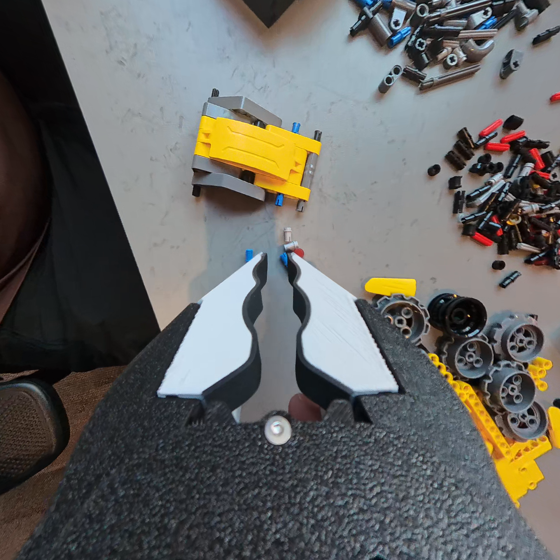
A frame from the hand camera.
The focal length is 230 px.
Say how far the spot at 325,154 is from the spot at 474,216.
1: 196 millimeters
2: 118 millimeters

2

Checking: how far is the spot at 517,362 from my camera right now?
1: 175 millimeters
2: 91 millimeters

1

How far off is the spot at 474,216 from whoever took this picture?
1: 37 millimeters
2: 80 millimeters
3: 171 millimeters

3

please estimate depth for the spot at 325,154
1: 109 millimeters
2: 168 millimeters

2

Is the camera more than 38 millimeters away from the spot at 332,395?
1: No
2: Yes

2

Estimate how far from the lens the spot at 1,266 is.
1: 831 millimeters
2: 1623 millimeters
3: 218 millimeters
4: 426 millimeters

3

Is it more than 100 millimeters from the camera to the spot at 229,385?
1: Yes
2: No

2

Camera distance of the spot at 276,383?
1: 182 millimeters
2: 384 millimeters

1

